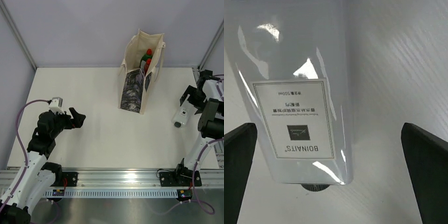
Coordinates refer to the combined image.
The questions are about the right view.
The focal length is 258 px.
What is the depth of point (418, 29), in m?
0.180
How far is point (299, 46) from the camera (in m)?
0.143
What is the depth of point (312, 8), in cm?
13.3
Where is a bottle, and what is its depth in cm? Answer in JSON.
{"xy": [290, 100], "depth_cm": 16.7}
